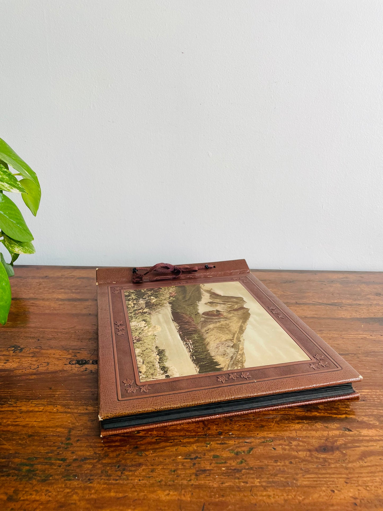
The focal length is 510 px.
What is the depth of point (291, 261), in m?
1.025
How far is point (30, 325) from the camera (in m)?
0.734
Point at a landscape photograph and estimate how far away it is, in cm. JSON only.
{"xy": [204, 331], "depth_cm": 67.6}
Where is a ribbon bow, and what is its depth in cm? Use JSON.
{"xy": [164, 272], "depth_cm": 84.8}
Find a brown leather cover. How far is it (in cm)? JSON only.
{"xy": [203, 384], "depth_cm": 57.4}
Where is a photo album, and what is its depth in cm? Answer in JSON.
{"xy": [203, 347], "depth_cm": 63.9}
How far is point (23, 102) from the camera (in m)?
0.886
